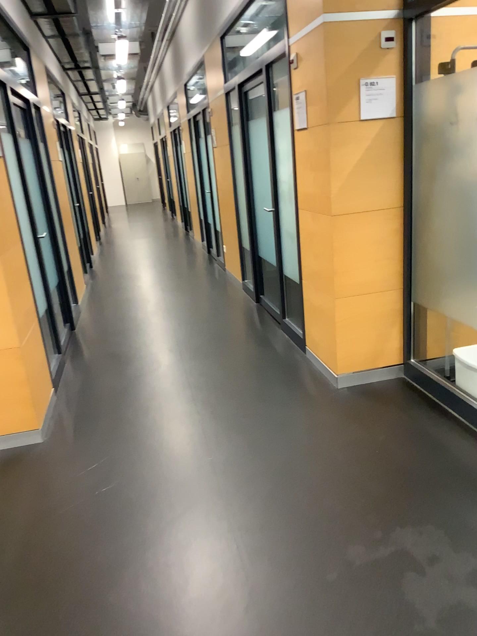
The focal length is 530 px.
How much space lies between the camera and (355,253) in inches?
123

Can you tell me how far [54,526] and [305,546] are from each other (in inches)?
42.5

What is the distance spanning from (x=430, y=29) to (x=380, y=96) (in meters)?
0.46

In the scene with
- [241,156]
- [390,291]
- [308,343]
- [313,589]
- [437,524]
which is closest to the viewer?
[313,589]

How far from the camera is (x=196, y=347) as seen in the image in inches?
166

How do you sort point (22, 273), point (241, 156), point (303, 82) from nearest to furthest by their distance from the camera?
point (303, 82), point (22, 273), point (241, 156)

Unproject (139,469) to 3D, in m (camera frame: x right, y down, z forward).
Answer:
(-0.49, 0.79, 2.64)

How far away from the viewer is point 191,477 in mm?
2533

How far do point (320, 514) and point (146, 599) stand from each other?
2.52 feet

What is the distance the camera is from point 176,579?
1.92 metres

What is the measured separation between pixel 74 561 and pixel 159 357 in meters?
2.11

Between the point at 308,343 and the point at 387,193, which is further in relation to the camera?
the point at 308,343

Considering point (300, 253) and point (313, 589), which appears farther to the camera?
point (300, 253)

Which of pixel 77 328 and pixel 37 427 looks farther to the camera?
pixel 77 328

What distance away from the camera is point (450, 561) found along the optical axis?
1.89 metres

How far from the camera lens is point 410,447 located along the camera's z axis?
2623 millimetres

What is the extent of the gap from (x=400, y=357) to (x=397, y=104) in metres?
1.54

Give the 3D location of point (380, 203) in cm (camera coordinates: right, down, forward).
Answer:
(83, -62, 306)

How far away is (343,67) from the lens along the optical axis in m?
2.82

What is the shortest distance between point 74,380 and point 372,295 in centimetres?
217

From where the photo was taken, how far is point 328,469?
250 cm

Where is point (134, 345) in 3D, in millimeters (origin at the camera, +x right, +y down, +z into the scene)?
(-861, 286, 4391)

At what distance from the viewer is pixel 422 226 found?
3100 millimetres
